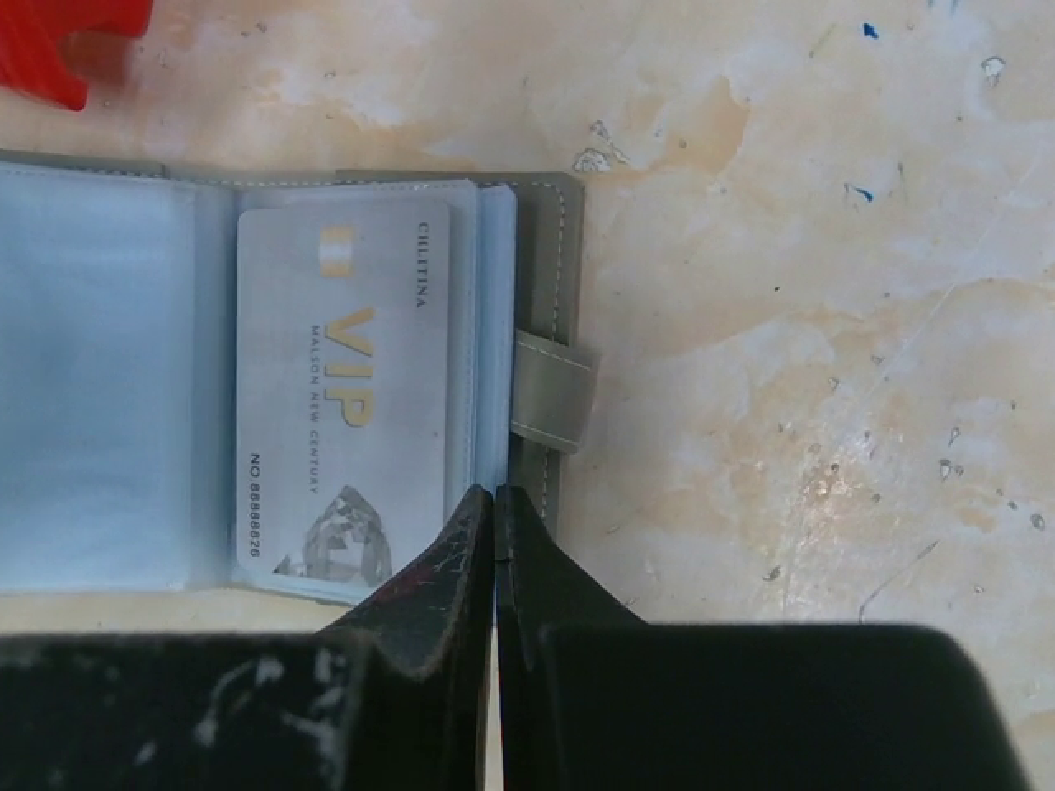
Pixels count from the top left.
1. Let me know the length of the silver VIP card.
8.6 cm.
